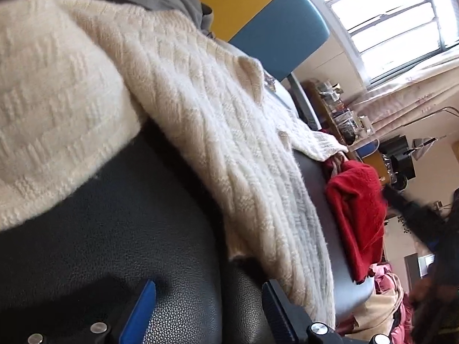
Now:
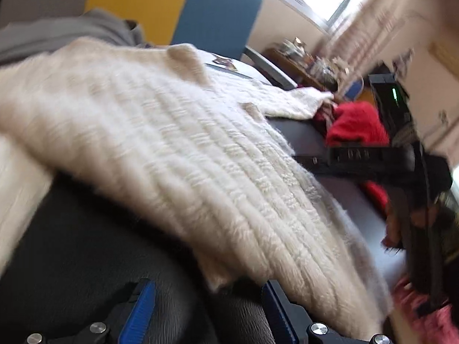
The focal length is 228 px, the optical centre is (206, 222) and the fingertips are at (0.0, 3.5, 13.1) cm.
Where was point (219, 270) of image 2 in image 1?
[241, 246]
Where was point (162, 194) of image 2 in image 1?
[229, 180]
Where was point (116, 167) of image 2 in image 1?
[206, 147]
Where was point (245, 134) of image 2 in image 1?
[282, 160]
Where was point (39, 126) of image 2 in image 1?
[155, 82]
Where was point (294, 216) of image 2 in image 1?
[296, 229]
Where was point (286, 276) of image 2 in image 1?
[282, 266]
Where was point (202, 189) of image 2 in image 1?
[254, 188]
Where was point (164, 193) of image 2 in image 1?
[231, 180]
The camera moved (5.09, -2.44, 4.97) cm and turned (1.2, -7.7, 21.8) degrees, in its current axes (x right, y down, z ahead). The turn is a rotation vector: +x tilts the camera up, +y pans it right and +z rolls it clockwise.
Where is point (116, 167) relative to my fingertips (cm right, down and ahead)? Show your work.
Match in image 1: (206, 147)
Lens distortion: small
Without the rotation = (206, 147) rotated by (-1.2, 7.7, -21.8) degrees = (209, 152)
Shift in x = 209 - 116 = 93 px
Pixels from centre = 209 - 206 = 3 px
Depth = (focal length * move right - pixels from centre * move ahead) / shift = (228 * 5.09 - 3 * 4.97) / 93 = (1160.52 - 14.91) / 93 = 1145.61 / 93 = 12.3 cm
Right of the camera ≈ -5.3 cm
Down from the camera ≈ -3.3 cm
From the fingertips = (right, down, depth) - fingertips = (-5.3, -3.3, 12.3) - (0.0, 3.5, 13.1) = (-5.3, -6.8, -0.8) cm
Between the fingers? no
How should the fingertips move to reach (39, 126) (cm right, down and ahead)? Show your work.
Match in image 1: (155, 82)
Lens distortion: too large to triangulate
Depth by eye ≈ 11.9 cm
Right of the camera ≈ -12.0 cm
Down from the camera ≈ -6.9 cm
From the fingertips = (right, down, depth) - fingertips = (-12.0, -6.9, 11.9) - (0.0, 3.5, 13.1) = (-12.0, -10.4, -1.2) cm
Between the fingers? no
